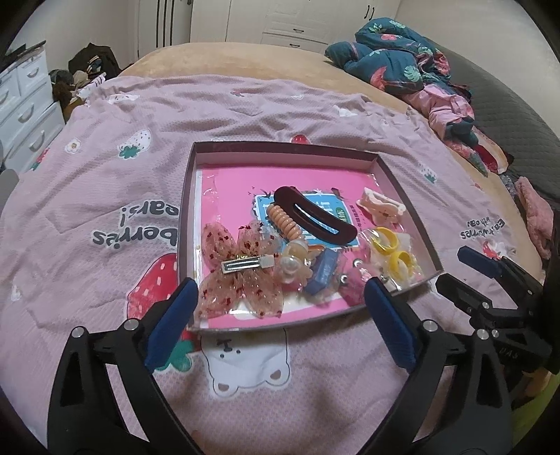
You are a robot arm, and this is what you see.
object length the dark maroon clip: 10.9 centimeters
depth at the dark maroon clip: 25.2 centimeters
